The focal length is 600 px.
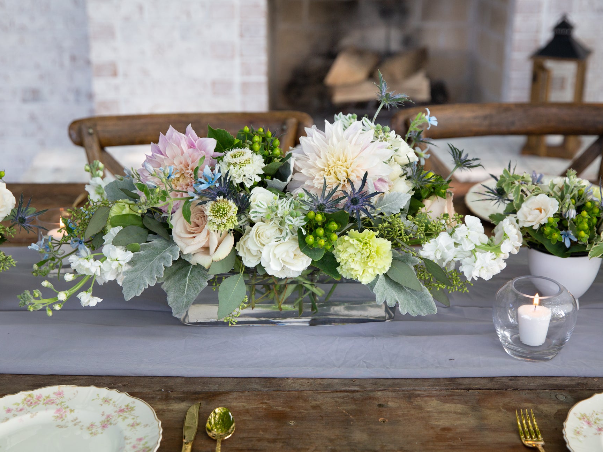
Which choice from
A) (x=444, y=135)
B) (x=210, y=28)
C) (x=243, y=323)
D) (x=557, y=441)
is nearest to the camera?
(x=557, y=441)

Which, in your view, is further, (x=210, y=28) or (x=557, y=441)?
(x=210, y=28)

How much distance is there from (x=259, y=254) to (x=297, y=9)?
2.70m

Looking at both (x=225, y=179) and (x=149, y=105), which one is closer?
(x=225, y=179)

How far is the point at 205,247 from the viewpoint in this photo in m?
0.79

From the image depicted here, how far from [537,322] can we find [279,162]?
0.40 meters

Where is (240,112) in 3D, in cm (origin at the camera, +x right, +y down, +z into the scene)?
(-17, -31, 164)

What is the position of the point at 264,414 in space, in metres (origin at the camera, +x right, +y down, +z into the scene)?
(-0.05, 0.23, 0.74)

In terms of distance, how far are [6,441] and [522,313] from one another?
655 mm

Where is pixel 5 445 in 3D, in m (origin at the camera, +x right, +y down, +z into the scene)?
(-0.34, 0.25, 0.68)

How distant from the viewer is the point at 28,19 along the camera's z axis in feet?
9.95

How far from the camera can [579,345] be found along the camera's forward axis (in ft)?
2.83

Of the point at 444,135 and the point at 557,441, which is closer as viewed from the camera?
the point at 557,441

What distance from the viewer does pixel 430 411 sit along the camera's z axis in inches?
29.2

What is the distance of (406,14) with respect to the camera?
321 centimetres

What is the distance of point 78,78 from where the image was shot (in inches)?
125

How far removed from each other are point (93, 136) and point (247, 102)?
1.33m

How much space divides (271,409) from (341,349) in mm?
150

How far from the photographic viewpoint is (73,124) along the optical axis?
160cm

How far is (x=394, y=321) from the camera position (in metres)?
0.92

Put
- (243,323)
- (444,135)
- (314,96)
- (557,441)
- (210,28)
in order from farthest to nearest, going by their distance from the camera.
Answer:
1. (314,96)
2. (210,28)
3. (444,135)
4. (243,323)
5. (557,441)

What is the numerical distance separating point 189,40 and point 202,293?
212 cm

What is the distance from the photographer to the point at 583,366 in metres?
0.82
